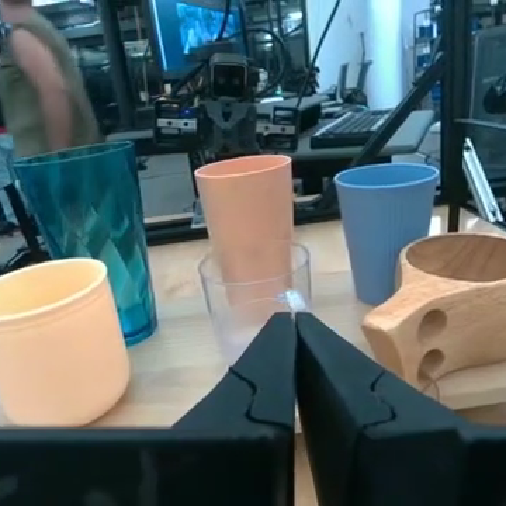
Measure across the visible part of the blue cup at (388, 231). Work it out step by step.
Real size ≈ 6.5 cm
Endpoints: (345, 240), (428, 224)
Apparent size = √((428 − 345)² + (240 − 224)²) = 85 px
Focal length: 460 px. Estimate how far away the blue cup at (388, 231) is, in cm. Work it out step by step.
Distance from the camera = focal length × real size ÷ apparent size = 460 × 6.5 ÷ 85 = 35.2 cm
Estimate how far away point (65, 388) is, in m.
0.272
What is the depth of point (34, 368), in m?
0.261
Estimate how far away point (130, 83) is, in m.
1.208
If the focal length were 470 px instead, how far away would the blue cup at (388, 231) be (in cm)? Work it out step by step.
Distance from the camera = focal length × real size ÷ apparent size = 470 × 6.5 ÷ 85 = 35.9 cm
